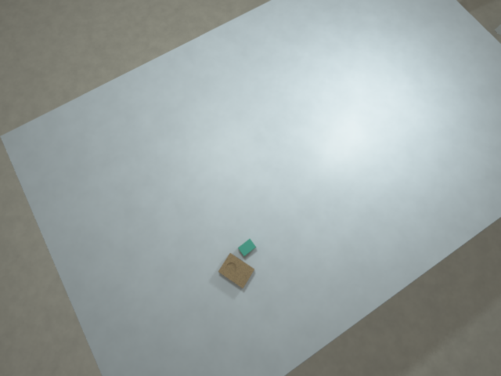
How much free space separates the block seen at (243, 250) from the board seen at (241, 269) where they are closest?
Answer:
1.2 cm.
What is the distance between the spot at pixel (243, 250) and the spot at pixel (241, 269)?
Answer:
4.7 cm.
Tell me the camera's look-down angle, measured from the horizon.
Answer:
76 degrees.
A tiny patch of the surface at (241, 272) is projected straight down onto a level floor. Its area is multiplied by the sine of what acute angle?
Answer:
90 degrees.
